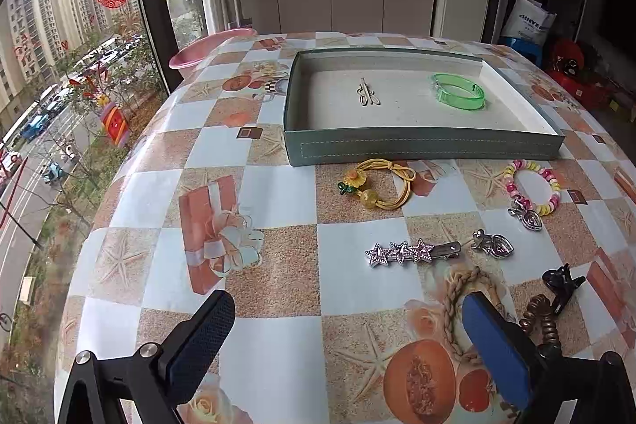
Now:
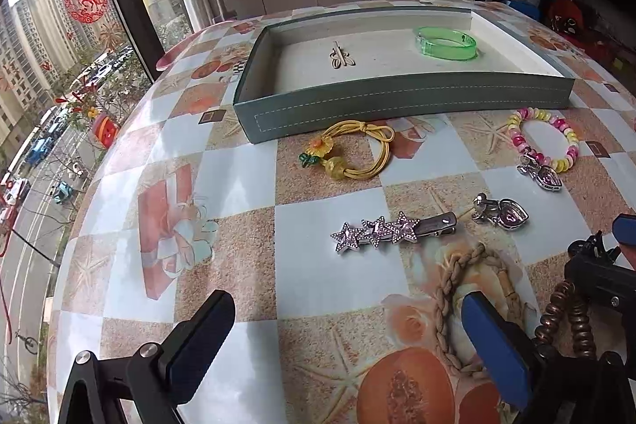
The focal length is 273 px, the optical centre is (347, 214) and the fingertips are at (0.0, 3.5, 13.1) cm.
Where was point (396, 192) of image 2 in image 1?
[414, 222]
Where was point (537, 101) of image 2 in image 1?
[530, 153]
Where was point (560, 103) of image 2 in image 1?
[550, 155]
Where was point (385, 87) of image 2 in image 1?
[409, 135]
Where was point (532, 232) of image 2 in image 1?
[515, 261]
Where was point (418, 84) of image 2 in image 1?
[435, 135]
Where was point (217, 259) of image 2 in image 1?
[265, 263]
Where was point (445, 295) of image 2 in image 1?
[451, 302]
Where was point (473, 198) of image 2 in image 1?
[472, 232]
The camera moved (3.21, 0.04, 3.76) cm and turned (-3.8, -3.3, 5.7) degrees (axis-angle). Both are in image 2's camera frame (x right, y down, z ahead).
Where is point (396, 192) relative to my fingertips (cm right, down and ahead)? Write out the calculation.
Match in image 1: (414, 222)
Lens distortion: small
Corrected for the turn = (414, 222) rotated by (3.8, 3.3, -5.7) degrees = (431, 196)
Parallax in x = 431 − 396 = 35 px
Pixels from centre = 431 − 347 = 84 px
Depth = (focal length × move right − pixels from centre × move ahead) ÷ parallax = (273 × 3.21 − 84 × 3.76) ÷ 35 = (876.33 − 315.84) ÷ 35 = 560.49 ÷ 35 = 16.0 cm
Right of the camera = (x − centre x) × depth ÷ focal length = (396 − 347) × 16.0 ÷ 273 = 2.9 cm
Down from the camera = (y − centre y) × depth ÷ focal length = (192 − 214) × 16.0 ÷ 273 = -1.3 cm
From the fingertips = (right, down, depth) − fingertips = (2.9, -1.3, 16.0) − (0.0, 3.5, 13.1) = (2.9, -4.8, 2.9) cm
If I closed now, would that point be between the fingertips? no
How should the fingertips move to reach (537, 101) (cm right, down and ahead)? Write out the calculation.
Match in image 1: (530, 153)
Lens distortion: too large to triangulate
Depth by eye ≈ 17.9 cm
Right of the camera ≈ 16.6 cm
Down from the camera ≈ -9.8 cm
From the fingertips = (right, down, depth) − fingertips = (16.6, -9.8, 17.9) − (0.0, 3.5, 13.1) = (16.6, -13.3, 4.8) cm
If I closed now, would that point be between the fingertips? no
